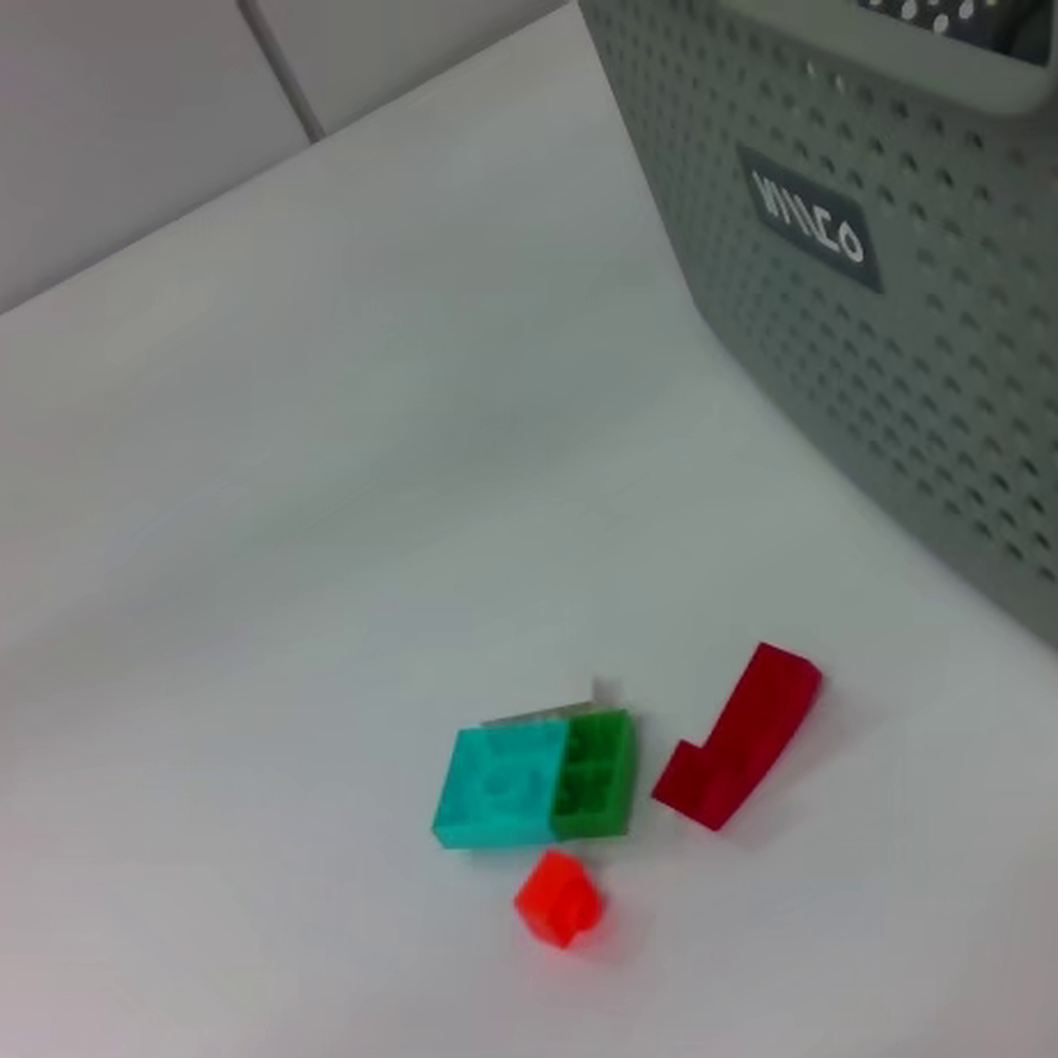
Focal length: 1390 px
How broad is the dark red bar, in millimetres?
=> 17 mm
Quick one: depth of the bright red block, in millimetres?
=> 313 mm
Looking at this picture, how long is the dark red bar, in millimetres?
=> 48 mm
